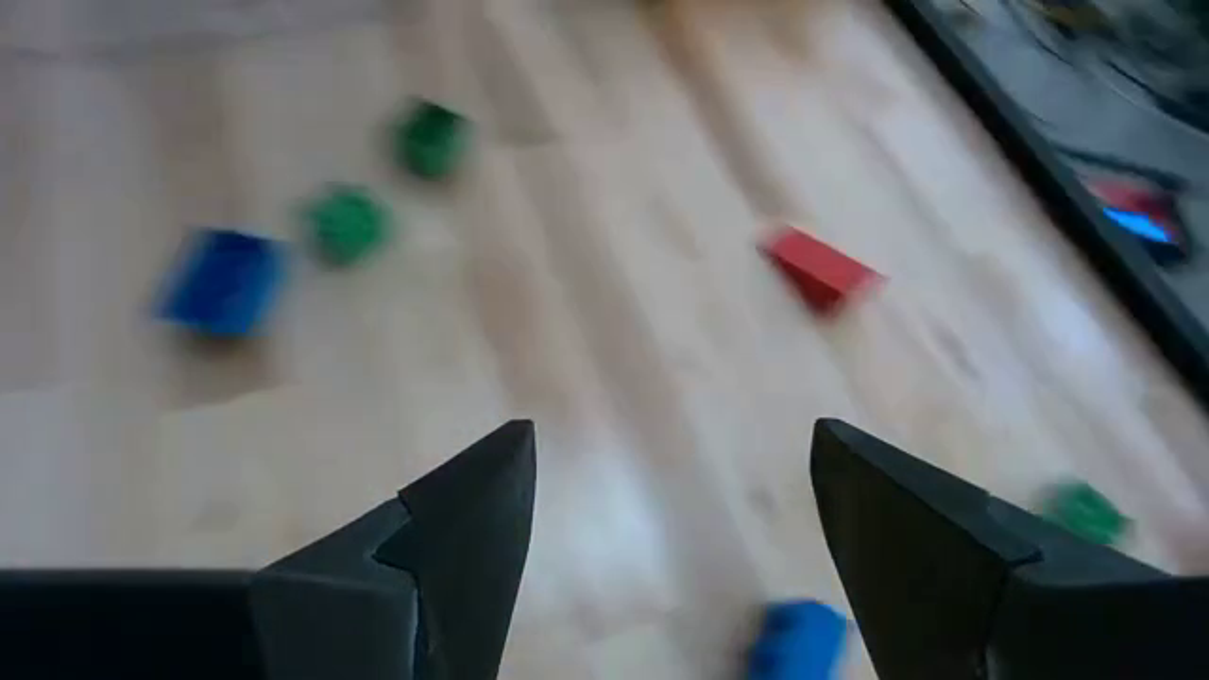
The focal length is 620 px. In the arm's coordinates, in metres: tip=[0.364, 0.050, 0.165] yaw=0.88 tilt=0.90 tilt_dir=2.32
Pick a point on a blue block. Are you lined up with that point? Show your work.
Blue block: pixel (794, 639)
Where the gripper would land if lowered straight down: (569, 593)
Error right in the picture ≈ 0.085 m
Error up in the picture ≈ -0.018 m
Picture right, in the arm's axes = (cos(yaw), sin(yaw)) = (cos(0.88), sin(0.88)) = (0.637, 0.771)
Picture up, in the arm's axes = (-sin(yaw), cos(yaw)) = (-0.771, 0.637)
Move = error right * picture right + error up * picture up = 0.085 * (0.637, 0.771) + (-0.018) * (-0.771, 0.637) = (0.068, 0.054) m
Target = tip + move = (0.364, 0.050) + (0.068, 0.054) = (0.432, 0.104) m
Length of the move = sqrt(0.068^2 + 0.054^2) = 0.087 m
Lined up (within 0.02 m)? 0.087 >= 0.02, so no
